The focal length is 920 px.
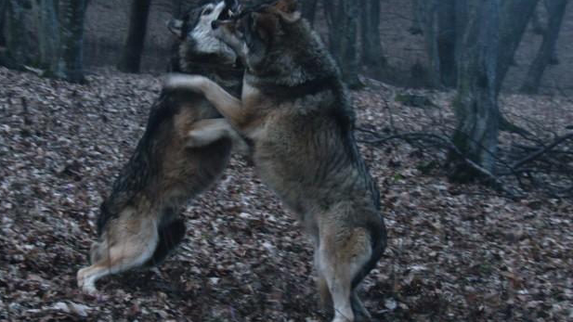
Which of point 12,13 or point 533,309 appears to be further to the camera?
point 12,13

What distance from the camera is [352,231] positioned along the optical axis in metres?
7.60

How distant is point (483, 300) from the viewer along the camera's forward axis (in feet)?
28.4

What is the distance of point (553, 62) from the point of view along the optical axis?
140 feet

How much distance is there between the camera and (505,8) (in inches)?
677

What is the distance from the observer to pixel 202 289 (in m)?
7.81

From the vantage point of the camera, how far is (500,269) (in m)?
9.87

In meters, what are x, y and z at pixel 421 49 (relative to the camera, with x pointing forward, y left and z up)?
(40.66, -5.94, 4.91)

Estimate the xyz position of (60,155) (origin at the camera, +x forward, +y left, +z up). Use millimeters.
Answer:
(11458, 2841, 70)

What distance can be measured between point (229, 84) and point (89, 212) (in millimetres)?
2544

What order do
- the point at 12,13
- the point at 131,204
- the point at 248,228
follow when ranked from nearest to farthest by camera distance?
the point at 131,204 → the point at 248,228 → the point at 12,13

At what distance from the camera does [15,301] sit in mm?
6575

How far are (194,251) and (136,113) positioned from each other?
22.6 feet

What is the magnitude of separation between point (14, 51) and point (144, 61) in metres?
6.66

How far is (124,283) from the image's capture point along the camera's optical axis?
7.50m

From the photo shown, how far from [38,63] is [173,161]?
11.9 metres

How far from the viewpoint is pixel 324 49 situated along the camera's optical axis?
7791 mm

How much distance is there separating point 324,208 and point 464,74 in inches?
256

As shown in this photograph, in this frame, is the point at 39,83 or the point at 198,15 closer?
the point at 198,15

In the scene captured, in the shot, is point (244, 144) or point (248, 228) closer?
point (244, 144)

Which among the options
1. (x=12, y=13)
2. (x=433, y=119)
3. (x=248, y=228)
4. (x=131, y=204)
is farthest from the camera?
(x=12, y=13)

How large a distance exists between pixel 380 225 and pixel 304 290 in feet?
3.79

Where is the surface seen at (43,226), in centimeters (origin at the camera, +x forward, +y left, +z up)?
(857, 230, -62)
